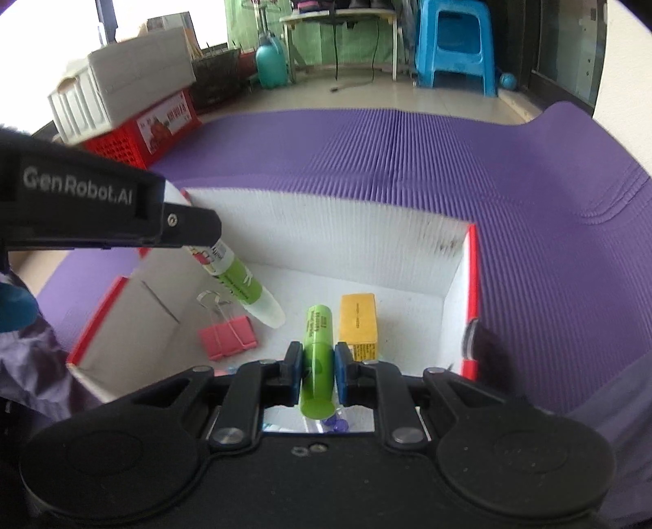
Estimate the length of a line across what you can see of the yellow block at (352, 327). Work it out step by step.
Actual span ≈ 3.1 cm
Endpoints: (339, 327), (377, 327)
Apparent span = 377 - 339 = 38 px
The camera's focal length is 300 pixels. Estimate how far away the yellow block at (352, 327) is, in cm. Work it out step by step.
Distance = focal length × actual span / apparent span = 300 × 3.1 / 38 = 24.5 cm
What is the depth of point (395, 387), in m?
0.079
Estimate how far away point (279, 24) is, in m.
1.057
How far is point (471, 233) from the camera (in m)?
0.210
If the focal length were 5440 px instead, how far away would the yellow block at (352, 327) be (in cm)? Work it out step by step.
Distance = focal length × actual span / apparent span = 5440 × 3.1 / 38 = 443.8 cm
